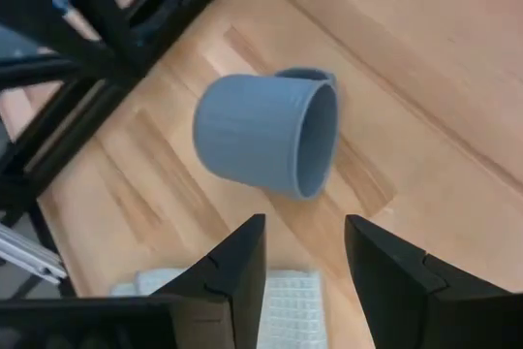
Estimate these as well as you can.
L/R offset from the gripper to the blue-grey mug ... Left by 21 millimetres.
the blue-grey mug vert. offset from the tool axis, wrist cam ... Up by 10 millimetres.
